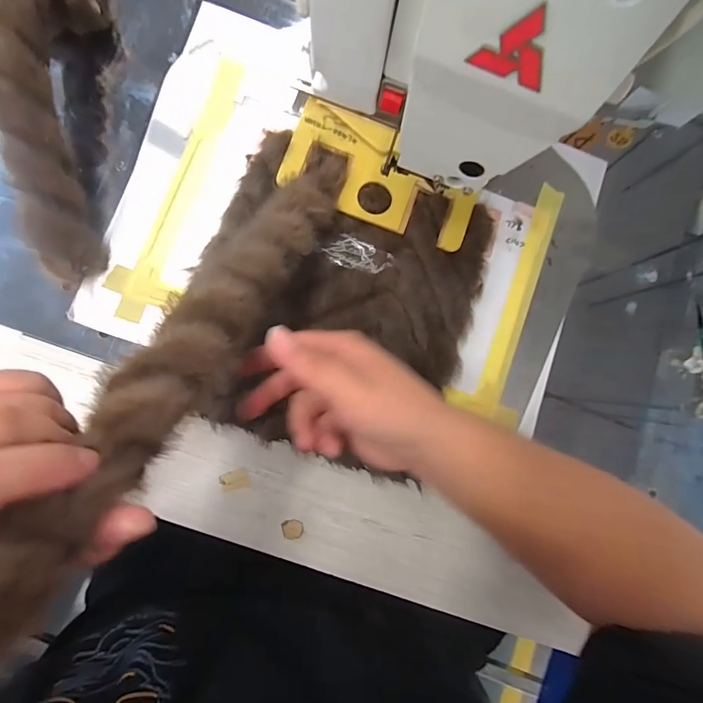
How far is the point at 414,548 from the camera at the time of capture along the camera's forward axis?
0.367 metres

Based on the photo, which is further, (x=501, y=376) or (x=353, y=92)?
(x=501, y=376)

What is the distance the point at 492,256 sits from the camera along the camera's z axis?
0.380m

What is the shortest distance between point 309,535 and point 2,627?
0.840 ft

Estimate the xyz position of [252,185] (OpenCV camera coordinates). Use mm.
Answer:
(-91, -151, 356)

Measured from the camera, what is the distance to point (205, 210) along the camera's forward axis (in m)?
0.354

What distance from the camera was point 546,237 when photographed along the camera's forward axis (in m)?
0.387

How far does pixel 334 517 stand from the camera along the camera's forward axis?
1.192 feet

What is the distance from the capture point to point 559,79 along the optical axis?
0.597ft

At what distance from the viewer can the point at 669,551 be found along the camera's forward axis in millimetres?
269

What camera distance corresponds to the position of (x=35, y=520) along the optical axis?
0.143 metres

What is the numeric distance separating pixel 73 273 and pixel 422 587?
41.5 centimetres

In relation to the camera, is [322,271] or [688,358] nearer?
[322,271]

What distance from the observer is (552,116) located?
0.200m

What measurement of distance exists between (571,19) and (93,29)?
1.380 feet

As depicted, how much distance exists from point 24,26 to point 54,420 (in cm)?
33.5

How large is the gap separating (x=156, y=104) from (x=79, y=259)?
16.6cm

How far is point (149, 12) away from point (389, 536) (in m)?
0.555

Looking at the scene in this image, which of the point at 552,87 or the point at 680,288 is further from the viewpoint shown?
the point at 680,288

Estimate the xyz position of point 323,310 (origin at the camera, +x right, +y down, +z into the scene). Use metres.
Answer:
(-0.025, -0.037, 0.349)

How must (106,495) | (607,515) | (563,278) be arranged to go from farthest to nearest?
(563,278)
(607,515)
(106,495)

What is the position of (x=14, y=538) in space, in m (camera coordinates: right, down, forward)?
(-0.120, 0.067, 0.140)

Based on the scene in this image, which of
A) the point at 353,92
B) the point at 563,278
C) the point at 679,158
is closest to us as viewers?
the point at 353,92
